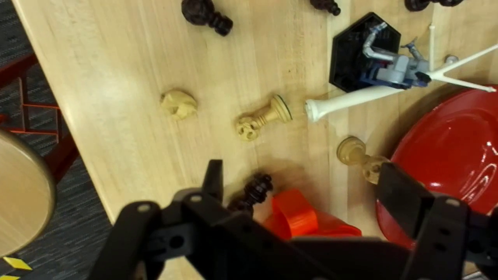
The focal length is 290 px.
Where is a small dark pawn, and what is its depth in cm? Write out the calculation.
Location: (258, 187)
Opposite edges: (244, 189), (261, 202)
Size in pixels = √((261 − 244)² + (202 − 189)²) = 21 px
Physical size ≈ 2.5 cm
Distance from the camera = focal length × physical size / size in pixels = 290 × 2.5 / 21 = 34.5 cm
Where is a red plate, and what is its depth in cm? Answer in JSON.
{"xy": [446, 151], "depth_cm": 39.4}
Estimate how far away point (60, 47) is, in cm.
23.5
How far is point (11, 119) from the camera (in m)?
1.094
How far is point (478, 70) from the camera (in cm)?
35.8
